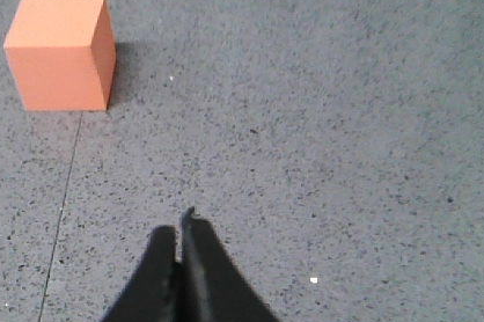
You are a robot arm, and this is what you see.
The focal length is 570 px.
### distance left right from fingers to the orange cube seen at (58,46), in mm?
Around 80 mm to the left.

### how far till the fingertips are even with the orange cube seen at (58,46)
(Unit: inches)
10.5 in.

